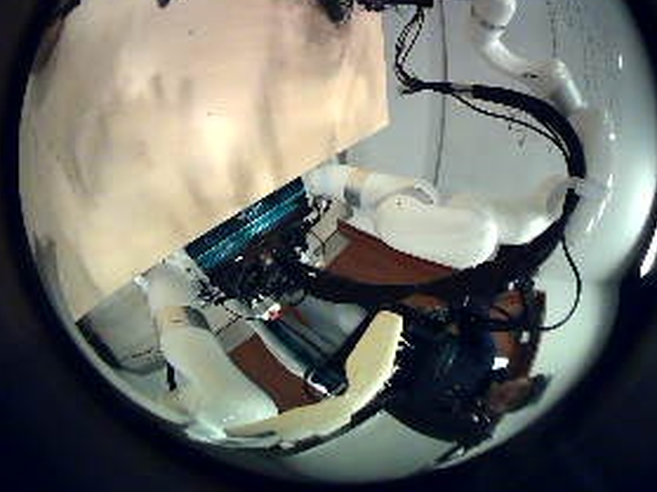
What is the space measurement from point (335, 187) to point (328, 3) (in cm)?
43.6

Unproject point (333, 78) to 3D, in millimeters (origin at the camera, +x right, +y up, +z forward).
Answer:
(5, 372, 283)

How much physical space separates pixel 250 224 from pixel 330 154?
265 millimetres

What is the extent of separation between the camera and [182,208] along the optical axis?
24.0cm

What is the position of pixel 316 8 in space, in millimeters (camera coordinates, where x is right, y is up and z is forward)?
(-40, 458, 135)

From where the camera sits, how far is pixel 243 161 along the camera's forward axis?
26.9 centimetres

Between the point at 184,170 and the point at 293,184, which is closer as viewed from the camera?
the point at 184,170

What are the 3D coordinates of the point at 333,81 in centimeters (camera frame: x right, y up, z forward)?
(0.5, 36.8, 28.8)

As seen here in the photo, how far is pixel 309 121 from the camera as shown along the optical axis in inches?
12.29

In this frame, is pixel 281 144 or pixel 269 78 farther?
pixel 281 144

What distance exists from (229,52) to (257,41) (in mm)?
57

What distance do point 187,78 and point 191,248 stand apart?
318 mm

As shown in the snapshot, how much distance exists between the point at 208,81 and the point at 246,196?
20.8 cm

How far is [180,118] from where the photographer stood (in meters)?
0.160

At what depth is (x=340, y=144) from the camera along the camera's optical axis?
420 mm

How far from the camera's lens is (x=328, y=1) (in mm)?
118

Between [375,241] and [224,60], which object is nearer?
[224,60]

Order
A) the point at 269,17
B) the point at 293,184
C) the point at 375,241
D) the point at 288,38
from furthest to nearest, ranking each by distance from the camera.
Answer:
the point at 375,241 > the point at 293,184 > the point at 288,38 > the point at 269,17

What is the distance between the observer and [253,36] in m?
0.132

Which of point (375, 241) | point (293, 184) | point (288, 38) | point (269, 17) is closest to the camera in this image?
point (269, 17)

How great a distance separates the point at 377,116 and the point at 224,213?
0.563m

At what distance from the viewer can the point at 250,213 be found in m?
0.395

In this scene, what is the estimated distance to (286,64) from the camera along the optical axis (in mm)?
199
